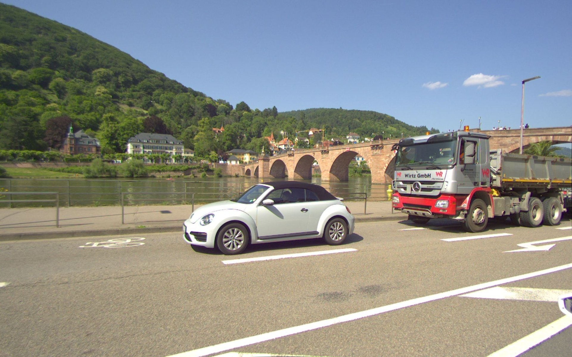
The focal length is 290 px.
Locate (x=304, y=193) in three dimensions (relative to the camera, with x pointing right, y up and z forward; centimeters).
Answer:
(44, -35, 825)

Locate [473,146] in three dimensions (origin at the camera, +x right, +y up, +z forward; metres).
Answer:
(5.92, 1.06, 9.36)

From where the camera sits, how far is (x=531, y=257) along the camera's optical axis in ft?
19.6

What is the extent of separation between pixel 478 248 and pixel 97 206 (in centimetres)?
1267

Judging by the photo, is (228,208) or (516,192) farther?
(516,192)

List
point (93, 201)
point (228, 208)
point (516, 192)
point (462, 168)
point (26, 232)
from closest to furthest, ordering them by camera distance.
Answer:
point (228, 208) < point (26, 232) < point (462, 168) < point (516, 192) < point (93, 201)

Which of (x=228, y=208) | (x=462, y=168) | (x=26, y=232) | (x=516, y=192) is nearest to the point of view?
(x=228, y=208)

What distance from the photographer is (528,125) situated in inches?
2162

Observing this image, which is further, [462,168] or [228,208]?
[462,168]

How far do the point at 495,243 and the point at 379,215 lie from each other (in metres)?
4.74

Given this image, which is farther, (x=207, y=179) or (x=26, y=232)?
(x=207, y=179)

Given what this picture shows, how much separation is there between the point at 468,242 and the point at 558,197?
303 inches

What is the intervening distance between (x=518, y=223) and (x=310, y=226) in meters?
8.94

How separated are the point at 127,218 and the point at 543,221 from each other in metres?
15.1

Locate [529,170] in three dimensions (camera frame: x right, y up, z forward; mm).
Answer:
(8630, 339, 10497)

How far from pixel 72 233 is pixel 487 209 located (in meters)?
12.2

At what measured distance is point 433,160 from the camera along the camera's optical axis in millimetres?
9239

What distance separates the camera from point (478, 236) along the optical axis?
814 cm

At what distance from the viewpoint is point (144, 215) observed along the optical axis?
9.70 m

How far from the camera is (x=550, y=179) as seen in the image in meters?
11.3

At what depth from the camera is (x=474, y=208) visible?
931 centimetres

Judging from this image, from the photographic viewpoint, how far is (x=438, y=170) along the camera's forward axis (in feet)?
29.7

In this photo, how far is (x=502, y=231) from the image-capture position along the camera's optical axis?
9.10 metres
